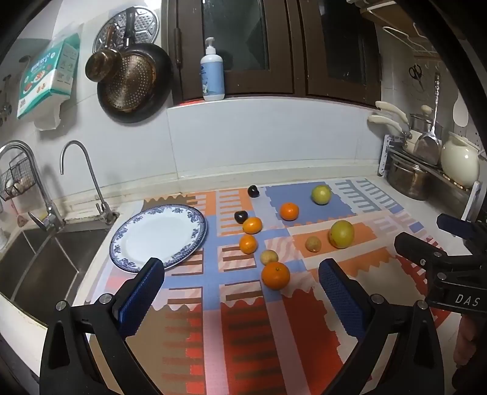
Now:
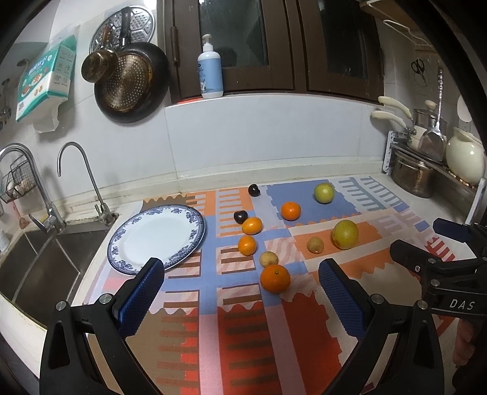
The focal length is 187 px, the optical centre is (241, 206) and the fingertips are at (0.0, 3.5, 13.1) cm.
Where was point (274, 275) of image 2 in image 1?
[274, 273]
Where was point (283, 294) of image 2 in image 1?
[283, 290]
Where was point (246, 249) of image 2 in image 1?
[247, 248]
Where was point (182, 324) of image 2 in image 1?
[187, 320]
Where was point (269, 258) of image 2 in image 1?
[270, 256]
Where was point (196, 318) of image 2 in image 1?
[200, 314]
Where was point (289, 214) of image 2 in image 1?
[287, 214]
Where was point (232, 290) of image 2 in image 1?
[235, 287]
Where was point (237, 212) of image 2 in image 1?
[238, 212]
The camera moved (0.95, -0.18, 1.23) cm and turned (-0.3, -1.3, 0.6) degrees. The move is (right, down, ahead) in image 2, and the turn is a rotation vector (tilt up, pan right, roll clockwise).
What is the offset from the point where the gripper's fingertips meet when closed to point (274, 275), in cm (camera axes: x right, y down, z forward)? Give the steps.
In image 1: (274, 273)
Lens distortion: small
Corrected for the turn = (274, 273) rotated by (0.3, 1.3, -0.6) degrees = (279, 272)
Parallax in x = 279 - 274 = 5 px, too small to triangulate
Depth by eye: about 22.5 cm
Right of the camera: about 4.2 cm
Down from the camera: about 8.9 cm
Offset = (right, down, depth) - fingertips = (4.2, 8.9, 22.5) - (0.0, 3.5, 13.1) = (4.2, 5.4, 9.4) cm
Between the fingers? no
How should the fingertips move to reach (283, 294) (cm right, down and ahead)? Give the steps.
In image 1: (283, 290)
Lens distortion: too large to triangulate
Depth by eye: about 23.1 cm
Right of the camera: about 5.8 cm
Down from the camera: about 12.0 cm
Offset = (right, down, depth) - fingertips = (5.8, 12.0, 23.1) - (0.0, 3.5, 13.1) = (5.8, 8.5, 10.0) cm
Between the fingers? no
